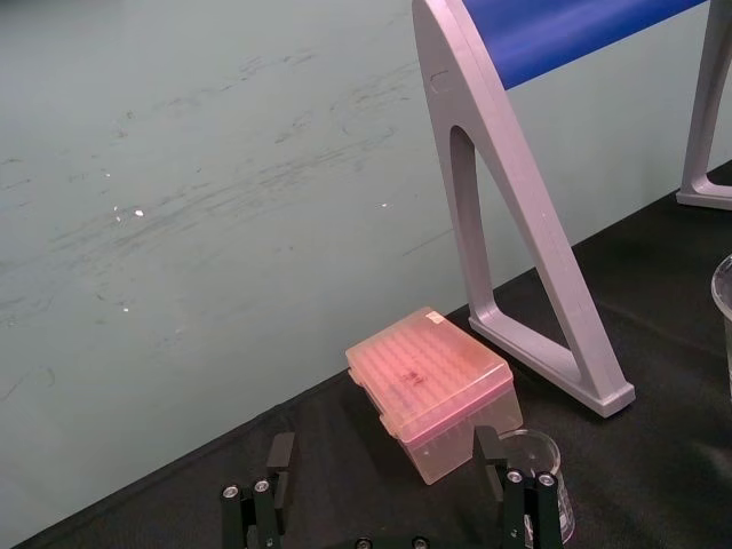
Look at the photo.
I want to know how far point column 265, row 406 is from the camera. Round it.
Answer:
Around 29in.
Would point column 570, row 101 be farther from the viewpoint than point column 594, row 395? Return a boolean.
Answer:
True
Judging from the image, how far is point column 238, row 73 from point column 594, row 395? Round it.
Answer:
22in or so.
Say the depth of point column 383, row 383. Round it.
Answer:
The depth is 12in.
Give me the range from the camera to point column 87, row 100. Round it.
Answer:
The depth is 22in.
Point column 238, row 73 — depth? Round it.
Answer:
It's about 23in away.
